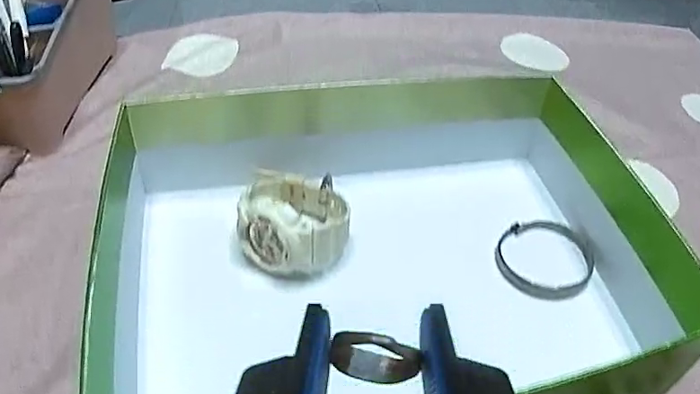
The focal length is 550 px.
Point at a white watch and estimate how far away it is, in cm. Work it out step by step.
Location: (294, 223)
Opposite edges: (238, 221), (349, 226)
Span in pixels = √((349 − 238)² + (226 − 221)²) = 111 px
True span ≈ 5.9 cm
Depth = focal length × true span ÷ span in pixels = 550 × 5.9 ÷ 111 = 29.2 cm
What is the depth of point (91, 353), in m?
0.18
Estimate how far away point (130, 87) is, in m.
0.43
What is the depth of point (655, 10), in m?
1.88
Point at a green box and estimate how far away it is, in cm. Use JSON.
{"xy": [234, 122], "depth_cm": 31.7}
